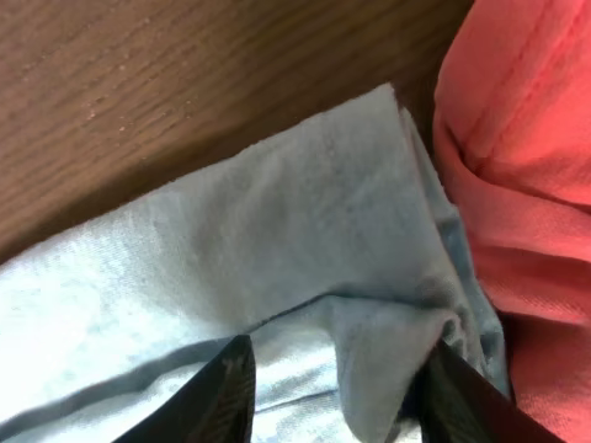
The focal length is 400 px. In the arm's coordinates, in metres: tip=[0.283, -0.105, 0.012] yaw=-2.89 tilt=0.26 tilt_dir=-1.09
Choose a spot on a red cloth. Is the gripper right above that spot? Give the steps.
Red cloth: pixel (584, 97)
Where the gripper would land: (331, 366)
Gap right in the image ≈ 0.051 m
Gap up in the image ≈ 0.061 m
Image right, in the arm's axes = (cos(yaw), sin(yaw)) = (cos(-2.89), sin(-2.89)) = (-0.969, -0.249)
Image up, in the arm's axes = (-sin(yaw), cos(yaw)) = (0.249, -0.969)
Move = gap right × image right + gap up × image up = 0.051 × (-0.969, -0.249) + 0.061 × (0.249, -0.969) = (-0.034, -0.072) m
Goal = tip + move = (0.283, -0.105) + (-0.034, -0.072) = (0.249, -0.177) m
Distance to move = √((-0.034)² + (-0.072)²) = 0.080 m
Lined up (within 0.02 m)? 0.080 ≥ 0.02, so no
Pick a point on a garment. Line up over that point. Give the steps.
Garment: pixel (296, 246)
Where the gripper would land: (331, 366)
Gap right in the image ≈ -0.008 m
Gap up in the image ≈ 0.029 m
Image right, in the arm's axes = (cos(yaw), sin(yaw)) = (cos(-2.89), sin(-2.89)) = (-0.969, -0.249)
Image up, in the arm's axes = (-sin(yaw), cos(yaw)) = (0.249, -0.969)
Move = gap right × image right + gap up × image up = -0.008 × (-0.969, -0.249) + 0.029 × (0.249, -0.969) = (0.015, -0.026) m
Goal = tip + move = (0.283, -0.105) + (0.015, -0.026) = (0.298, -0.131) m
Distance to move = √(0.015² + (-0.026)²) = 0.030 m
Lined up before moving (within 0.02 m)? 0.030 ≥ 0.02, so no
